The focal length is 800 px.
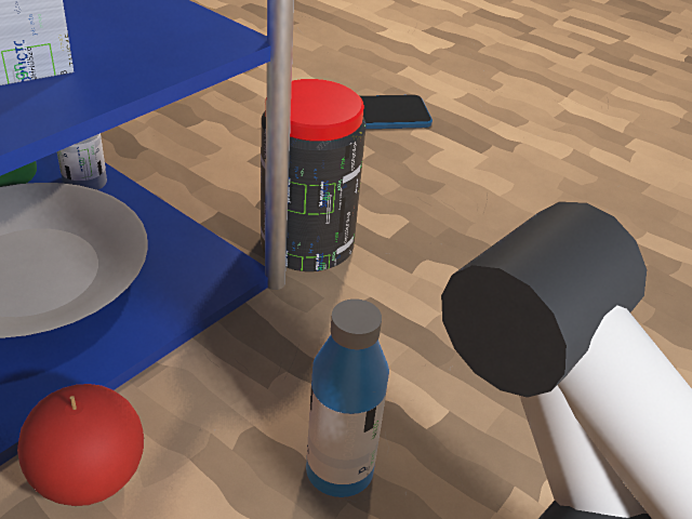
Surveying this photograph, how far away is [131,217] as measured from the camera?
720 mm

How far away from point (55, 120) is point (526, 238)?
0.975ft

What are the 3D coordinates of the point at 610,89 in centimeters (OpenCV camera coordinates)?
(34.9, -22.5, 106.0)

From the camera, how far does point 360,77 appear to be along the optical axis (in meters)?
1.035

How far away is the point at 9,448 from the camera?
55.3 cm

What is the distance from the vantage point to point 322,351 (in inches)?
19.51

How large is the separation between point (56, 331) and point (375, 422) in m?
0.282

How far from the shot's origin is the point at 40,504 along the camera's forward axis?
1.753 feet

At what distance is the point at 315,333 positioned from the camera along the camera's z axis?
2.213 ft

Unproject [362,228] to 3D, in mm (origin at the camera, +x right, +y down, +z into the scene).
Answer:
(16, -30, 790)

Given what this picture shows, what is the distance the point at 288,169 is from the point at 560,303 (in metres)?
0.382

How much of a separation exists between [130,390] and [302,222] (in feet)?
0.653

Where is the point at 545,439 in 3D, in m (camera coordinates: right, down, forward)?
(0.082, 0.074, 0.330)

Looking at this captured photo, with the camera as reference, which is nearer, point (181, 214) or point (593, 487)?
point (593, 487)

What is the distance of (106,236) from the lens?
2.360ft

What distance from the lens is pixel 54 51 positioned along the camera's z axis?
1.645 feet

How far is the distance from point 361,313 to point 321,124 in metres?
0.211

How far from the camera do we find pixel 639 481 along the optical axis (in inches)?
12.12

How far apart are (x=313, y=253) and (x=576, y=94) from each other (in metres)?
0.509
